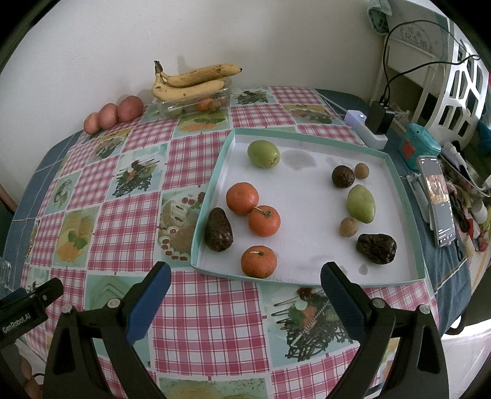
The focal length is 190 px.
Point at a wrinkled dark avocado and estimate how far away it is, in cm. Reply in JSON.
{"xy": [218, 237], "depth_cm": 19.2}
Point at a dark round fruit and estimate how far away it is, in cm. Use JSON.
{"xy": [343, 176], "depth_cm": 23.6}
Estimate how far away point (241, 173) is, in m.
0.28
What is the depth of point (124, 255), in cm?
21.3
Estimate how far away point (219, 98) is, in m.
0.36
